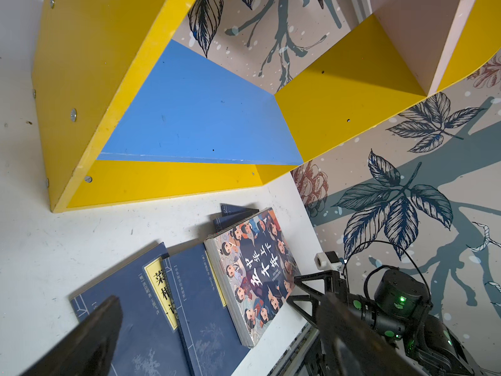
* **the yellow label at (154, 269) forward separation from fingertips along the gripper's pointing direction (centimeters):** 16.4
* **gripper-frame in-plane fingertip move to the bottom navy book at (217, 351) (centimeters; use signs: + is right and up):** -0.1, -26.8
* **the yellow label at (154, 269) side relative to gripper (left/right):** left
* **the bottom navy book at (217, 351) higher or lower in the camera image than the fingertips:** lower
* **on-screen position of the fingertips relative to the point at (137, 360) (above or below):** above
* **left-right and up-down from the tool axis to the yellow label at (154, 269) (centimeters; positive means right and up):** -9.2, -15.7
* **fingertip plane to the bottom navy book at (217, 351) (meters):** 0.117
